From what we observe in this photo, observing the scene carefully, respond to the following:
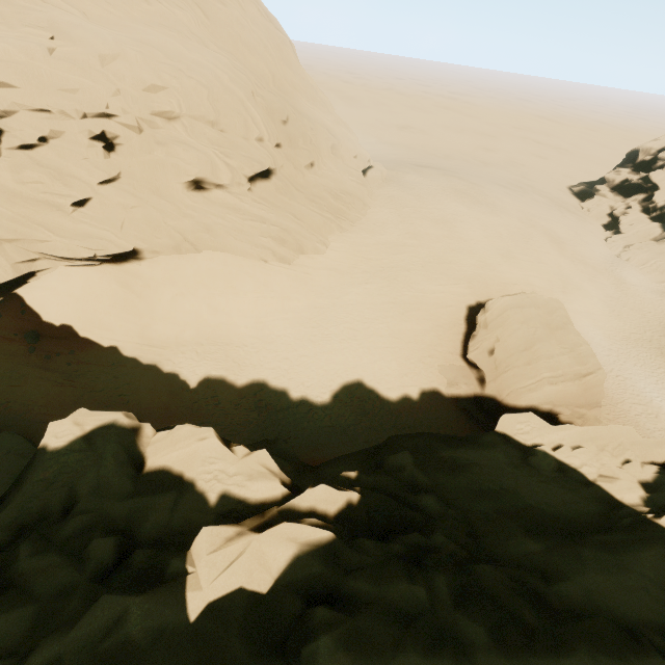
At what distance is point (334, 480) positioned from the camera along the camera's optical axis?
877cm

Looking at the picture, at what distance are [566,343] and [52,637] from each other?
1114 inches

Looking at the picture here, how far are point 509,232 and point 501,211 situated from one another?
5.14m

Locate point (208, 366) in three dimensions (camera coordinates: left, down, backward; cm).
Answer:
(811, 221, -2172)

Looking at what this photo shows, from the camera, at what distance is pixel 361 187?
3409cm

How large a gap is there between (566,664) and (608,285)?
148ft

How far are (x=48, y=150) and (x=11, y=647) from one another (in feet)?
75.6

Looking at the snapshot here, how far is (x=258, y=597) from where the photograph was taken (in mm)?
5082

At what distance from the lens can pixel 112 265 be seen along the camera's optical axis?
2106 centimetres

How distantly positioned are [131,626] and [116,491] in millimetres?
3646

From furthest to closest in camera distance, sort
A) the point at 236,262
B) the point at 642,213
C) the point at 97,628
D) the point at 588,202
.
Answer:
the point at 588,202
the point at 642,213
the point at 236,262
the point at 97,628

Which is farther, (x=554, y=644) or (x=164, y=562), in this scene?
(x=554, y=644)

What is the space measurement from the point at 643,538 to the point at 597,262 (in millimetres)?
44152

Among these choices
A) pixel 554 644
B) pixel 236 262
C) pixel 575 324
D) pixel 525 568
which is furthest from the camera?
pixel 575 324

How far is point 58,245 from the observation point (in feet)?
61.6

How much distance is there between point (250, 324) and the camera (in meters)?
24.2

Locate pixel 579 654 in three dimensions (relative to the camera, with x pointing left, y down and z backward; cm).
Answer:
(-475, 619, -640)

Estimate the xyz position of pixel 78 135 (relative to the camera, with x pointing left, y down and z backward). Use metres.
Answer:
(14.45, -11.20, -18.91)

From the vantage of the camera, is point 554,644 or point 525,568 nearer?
point 554,644

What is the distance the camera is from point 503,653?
19.3 ft

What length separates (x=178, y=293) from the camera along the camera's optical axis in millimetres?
22812

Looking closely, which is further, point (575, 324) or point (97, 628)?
point (575, 324)

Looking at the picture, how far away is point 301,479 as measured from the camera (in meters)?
10.0
